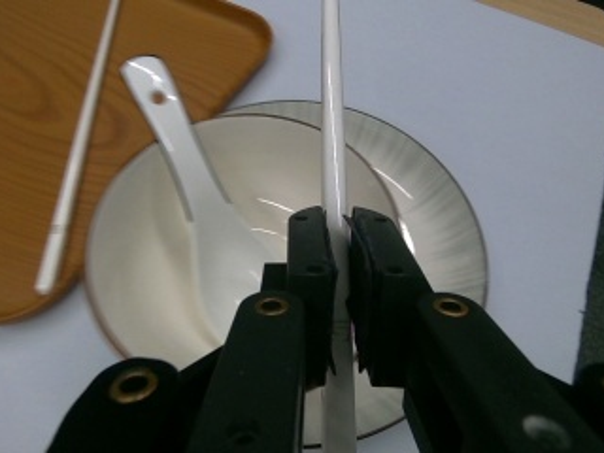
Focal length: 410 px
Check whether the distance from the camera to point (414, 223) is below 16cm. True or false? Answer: False.
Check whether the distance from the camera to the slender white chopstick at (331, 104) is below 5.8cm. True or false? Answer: False.
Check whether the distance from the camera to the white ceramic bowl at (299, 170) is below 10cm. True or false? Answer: False.
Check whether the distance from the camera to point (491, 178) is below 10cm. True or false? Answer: False.
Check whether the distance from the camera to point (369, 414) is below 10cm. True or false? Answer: False.
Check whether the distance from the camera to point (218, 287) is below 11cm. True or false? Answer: False.
